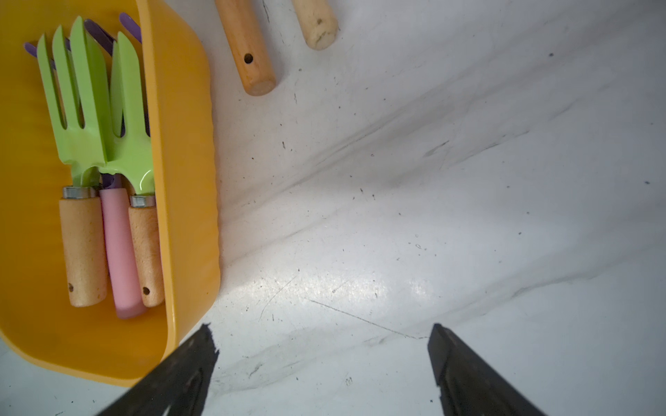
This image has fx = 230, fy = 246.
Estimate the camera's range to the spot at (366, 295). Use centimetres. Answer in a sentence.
Looking through the camera, the spot at (366, 295) is about 17.9 cm away.

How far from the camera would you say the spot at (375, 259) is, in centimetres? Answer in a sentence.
From the viewpoint of this photo, the spot at (375, 259) is 17.4 cm away.

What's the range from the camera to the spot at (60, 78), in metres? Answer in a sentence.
In this image, the depth of the spot at (60, 78) is roughly 0.161 m.

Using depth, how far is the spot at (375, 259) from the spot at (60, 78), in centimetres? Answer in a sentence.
In the real scene, the spot at (375, 259) and the spot at (60, 78) are separated by 25.1 cm, point to point.

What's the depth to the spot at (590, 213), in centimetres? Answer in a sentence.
The distance between the lens and the spot at (590, 213) is 14.5 cm.

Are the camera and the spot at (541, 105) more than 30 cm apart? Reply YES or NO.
NO.

